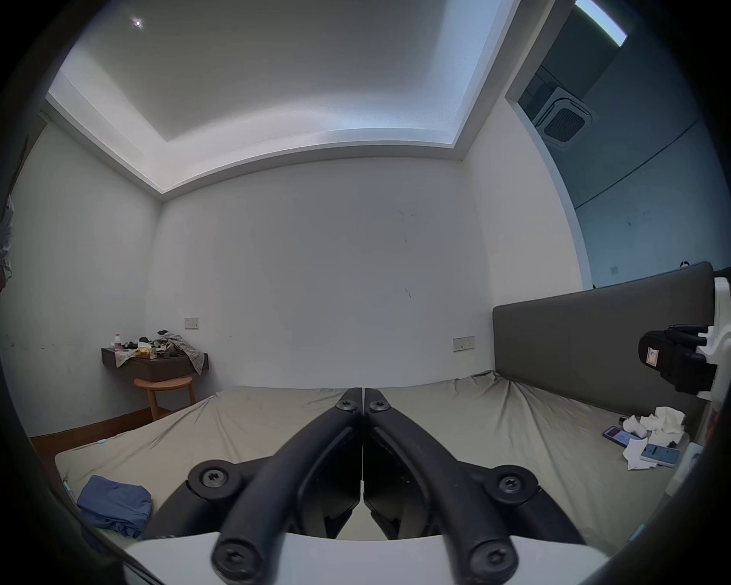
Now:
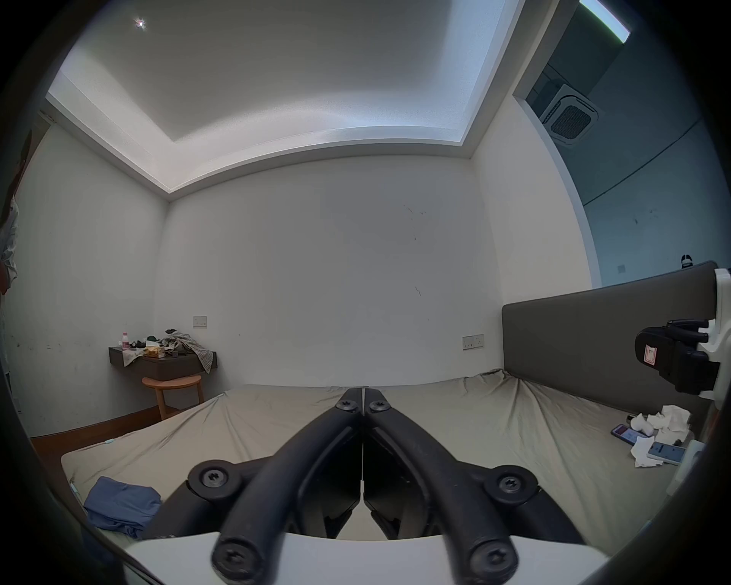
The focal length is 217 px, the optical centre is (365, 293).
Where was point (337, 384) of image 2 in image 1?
[327, 386]
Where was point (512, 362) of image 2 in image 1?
[503, 363]
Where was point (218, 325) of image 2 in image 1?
[210, 326]
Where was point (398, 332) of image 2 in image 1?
[389, 334]
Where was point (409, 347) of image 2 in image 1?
[400, 348]
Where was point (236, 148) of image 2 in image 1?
[230, 149]
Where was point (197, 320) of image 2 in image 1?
[188, 321]
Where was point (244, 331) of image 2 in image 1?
[235, 333]
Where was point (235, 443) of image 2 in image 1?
[225, 444]
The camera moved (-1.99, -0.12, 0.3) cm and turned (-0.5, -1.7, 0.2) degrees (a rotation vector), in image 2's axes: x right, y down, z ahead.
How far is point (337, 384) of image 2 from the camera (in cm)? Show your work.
Same point in image 1: (327, 386)
Lens distortion: small
With the camera's turn undone = (327, 386) rotated by (0.5, 1.7, -0.2) degrees = (334, 383)
Parallax in x = 334 - 337 = -3 px, too small to triangulate
Depth by eye ≈ 142.9 cm
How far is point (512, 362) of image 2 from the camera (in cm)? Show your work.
Same point in image 1: (503, 363)
Lens distortion: too large to triangulate
Depth by eye ≈ 126.0 cm
